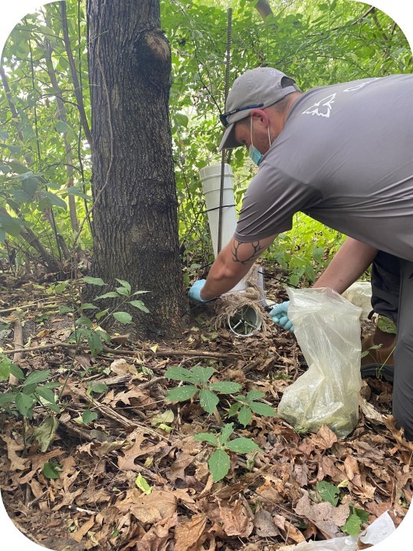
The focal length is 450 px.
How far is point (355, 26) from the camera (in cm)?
176.1
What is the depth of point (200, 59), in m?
1.71
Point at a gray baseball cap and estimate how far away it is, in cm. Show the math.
Position in the image: (253, 97)
Endpoints: (218, 147), (280, 71)
Size in pixels = sqrt((280 - 218)^2 + (147 - 71)^2) = 98 px
Real size: about 30.2 cm
Distance = focal length * real size / size in pixels = 450 * 30.2 / 98 = 138.7 cm
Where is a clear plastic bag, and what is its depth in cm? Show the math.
Position in the image: (324, 362)
Endpoints: (324, 287), (324, 424)
Size in pixels = 424 - 287 = 137 px
Real size: about 37.8 cm
Distance = focal length * real size / size in pixels = 450 * 37.8 / 137 = 124.2 cm
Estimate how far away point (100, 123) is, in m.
1.40
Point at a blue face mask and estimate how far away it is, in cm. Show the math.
Position in the image: (255, 150)
Endpoints: (251, 116), (257, 165)
Size in pixels = sqrt((257 - 251)^2 + (165 - 116)^2) = 49 px
Real size: about 16.2 cm
Distance = focal length * real size / size in pixels = 450 * 16.2 / 49 = 148.8 cm
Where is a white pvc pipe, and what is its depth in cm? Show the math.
Position in the image: (227, 208)
Endpoints: (213, 165), (234, 290)
Size in pixels = sqrt((234 - 213)^2 + (290 - 165)^2) = 127 px
Real size: about 47.4 cm
Distance = focal length * real size / size in pixels = 450 * 47.4 / 127 = 168.0 cm
